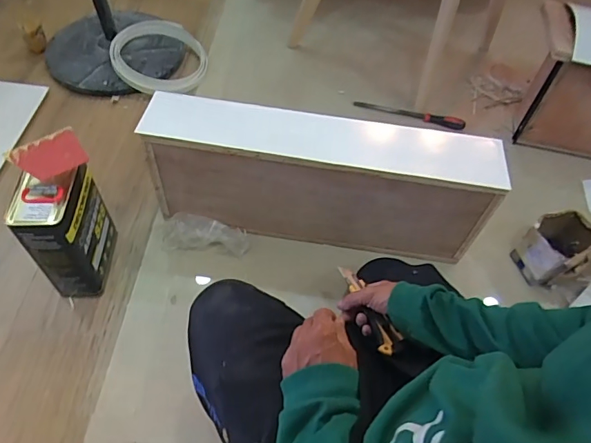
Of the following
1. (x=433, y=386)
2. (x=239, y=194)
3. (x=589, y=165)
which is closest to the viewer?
(x=433, y=386)

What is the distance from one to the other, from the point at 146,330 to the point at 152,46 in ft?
2.656

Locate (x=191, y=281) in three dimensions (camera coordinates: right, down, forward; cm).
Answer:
(-20.1, 11.7, 87.8)

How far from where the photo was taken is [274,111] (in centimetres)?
82.5

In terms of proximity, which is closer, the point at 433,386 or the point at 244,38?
the point at 433,386

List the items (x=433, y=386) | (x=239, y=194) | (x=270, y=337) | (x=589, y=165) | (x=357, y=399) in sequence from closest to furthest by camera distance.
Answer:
1. (x=433, y=386)
2. (x=357, y=399)
3. (x=270, y=337)
4. (x=239, y=194)
5. (x=589, y=165)

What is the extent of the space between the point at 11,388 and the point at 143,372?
230mm

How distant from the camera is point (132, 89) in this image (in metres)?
1.192

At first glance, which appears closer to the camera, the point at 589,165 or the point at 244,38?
the point at 589,165

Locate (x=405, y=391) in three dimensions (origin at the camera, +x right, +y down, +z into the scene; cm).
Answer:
(10.8, 16.7, 44.4)

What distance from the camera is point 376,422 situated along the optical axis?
0.427 meters

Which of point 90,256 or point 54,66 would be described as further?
point 54,66

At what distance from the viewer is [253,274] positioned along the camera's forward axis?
3.165 feet

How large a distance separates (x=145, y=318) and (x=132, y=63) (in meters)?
0.717

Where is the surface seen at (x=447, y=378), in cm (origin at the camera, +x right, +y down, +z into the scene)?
(13.9, 14.4, 41.7)

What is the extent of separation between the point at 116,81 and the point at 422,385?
3.574 ft

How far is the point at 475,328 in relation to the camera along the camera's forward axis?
528mm

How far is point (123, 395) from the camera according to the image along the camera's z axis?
30.55 inches

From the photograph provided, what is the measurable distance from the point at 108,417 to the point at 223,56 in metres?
0.978

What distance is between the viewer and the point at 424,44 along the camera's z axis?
139.7 centimetres

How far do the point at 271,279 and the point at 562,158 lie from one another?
0.778 m

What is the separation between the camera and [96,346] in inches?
31.45

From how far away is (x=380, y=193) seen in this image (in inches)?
32.56
